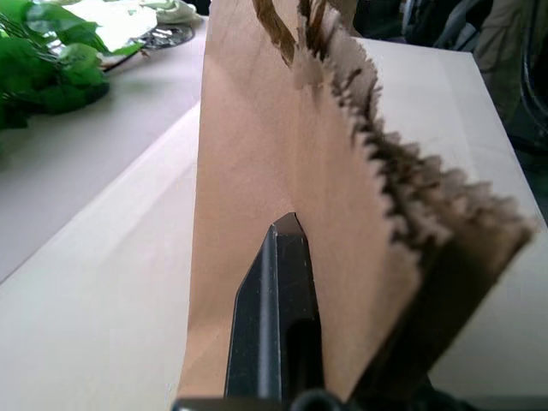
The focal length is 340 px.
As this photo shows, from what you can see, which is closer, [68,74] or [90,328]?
[90,328]

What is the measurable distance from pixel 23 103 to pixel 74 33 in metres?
0.103

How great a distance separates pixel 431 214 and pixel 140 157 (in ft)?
1.046

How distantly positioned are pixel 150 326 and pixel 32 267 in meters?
0.104

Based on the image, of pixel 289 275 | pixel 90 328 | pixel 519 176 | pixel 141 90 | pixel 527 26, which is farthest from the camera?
pixel 527 26

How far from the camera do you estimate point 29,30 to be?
37.2 cm

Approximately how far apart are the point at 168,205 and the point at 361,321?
0.772 feet

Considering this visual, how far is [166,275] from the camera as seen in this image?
0.218 meters

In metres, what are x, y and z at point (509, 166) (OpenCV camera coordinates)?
(0.230, -0.041, 0.329)

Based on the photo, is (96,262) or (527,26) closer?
(96,262)

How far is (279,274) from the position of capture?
6.5cm

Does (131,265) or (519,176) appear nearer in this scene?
(131,265)

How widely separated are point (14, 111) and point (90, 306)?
0.294 metres

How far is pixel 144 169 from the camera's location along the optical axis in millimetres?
306

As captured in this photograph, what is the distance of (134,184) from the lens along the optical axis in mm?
290

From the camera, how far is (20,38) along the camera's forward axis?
0.349 m

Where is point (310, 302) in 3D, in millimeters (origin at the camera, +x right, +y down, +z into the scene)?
(7, 17, 62)

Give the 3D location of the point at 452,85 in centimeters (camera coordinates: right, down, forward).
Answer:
(24.2, -16.8, 45.5)

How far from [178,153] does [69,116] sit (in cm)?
16.9

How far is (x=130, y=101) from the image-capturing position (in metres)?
0.418

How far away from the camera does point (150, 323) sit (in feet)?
0.622

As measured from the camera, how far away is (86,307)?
0.200 m

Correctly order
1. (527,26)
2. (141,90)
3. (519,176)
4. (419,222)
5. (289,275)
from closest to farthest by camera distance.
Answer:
(419,222) → (289,275) → (519,176) → (141,90) → (527,26)
